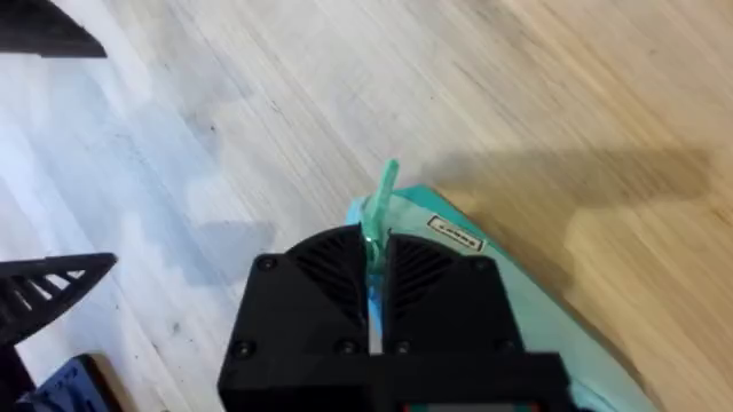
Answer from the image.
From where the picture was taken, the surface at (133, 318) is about 346 mm away.
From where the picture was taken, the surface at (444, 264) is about 152 mm away.
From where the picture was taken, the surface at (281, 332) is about 118 mm away.
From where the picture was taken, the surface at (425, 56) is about 278 mm away.
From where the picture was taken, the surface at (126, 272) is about 347 mm away.
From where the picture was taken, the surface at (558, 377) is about 97 mm away.
